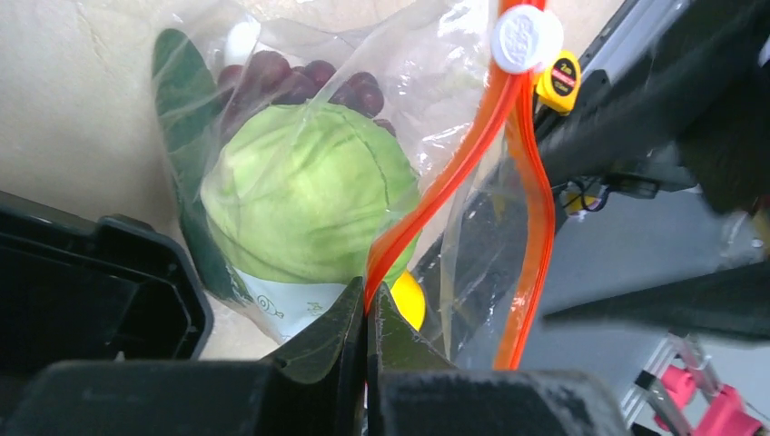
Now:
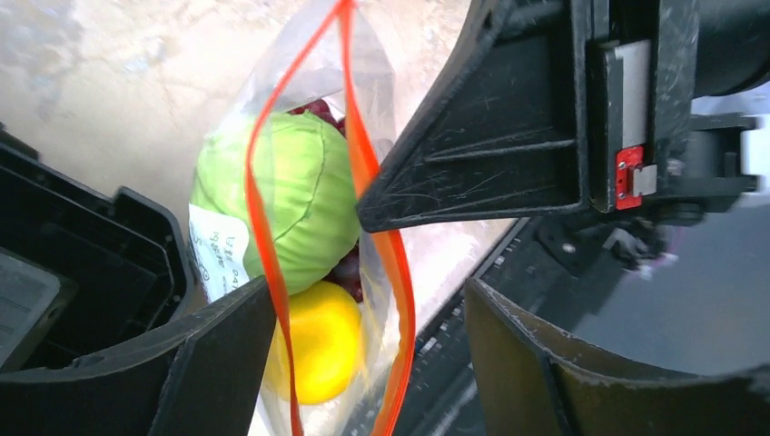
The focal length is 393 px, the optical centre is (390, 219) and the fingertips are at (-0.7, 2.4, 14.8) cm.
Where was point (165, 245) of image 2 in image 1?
[170, 276]
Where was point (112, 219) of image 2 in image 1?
[85, 252]
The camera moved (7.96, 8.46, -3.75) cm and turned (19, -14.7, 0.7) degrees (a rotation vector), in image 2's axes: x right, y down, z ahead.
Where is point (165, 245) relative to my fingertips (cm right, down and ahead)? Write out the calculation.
Match in image 1: (170, 276)
Lens distortion: small
Corrected for the turn = (170, 276) rotated by (-19, 14.7, -0.7) degrees = (275, 410)
Disparity in y = 410 - 245 = 165 px
Pixels from centre = 410 - 219 = 191 px
Depth = (focal length * move down - pixels from centre * move ahead) / disparity = (393 * 8.46 - 191 * (-3.75)) / 165 = (3324.78 - (-716.25)) / 165 = 4041.03 / 165 = 24.5 cm
Right of the camera = (x - centre x) * depth / focal length = (165 - 390) * 24.5 / 393 = -14.0 cm
Down from the camera = (y - centre y) * depth / focal length = (245 - 219) * 24.5 / 393 = 1.6 cm
From the fingertips = (right, down, depth) - fingertips = (-14.0, 1.6, 24.5) - (-0.7, 2.4, 14.8) = (-13.3, -0.8, 9.7) cm
If I closed now, would that point be between the fingertips? no
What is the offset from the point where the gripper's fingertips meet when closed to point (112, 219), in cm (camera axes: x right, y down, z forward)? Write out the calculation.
Match in image 1: (85, 252)
Lens distortion: small
Corrected for the turn = (85, 252) rotated by (-19, 14.7, -0.7) degrees = (207, 380)
Disparity in y = 380 - 219 = 161 px
Pixels from centre = 380 - 219 = 161 px
Depth = (focal length * move down - pixels from centre * move ahead) / disparity = (393 * 8.46 - 161 * (-3.75)) / 161 = (3324.78 - (-603.75)) / 161 = 3928.53 / 161 = 24.4 cm
Right of the camera ≈ -17.5 cm
Down from the camera ≈ 0.0 cm
From the fingertips = (right, down, depth) - fingertips = (-17.5, 0.0, 24.4) - (-0.7, 2.4, 14.8) = (-16.8, -2.4, 9.6) cm
If I closed now, would that point be between the fingertips? no
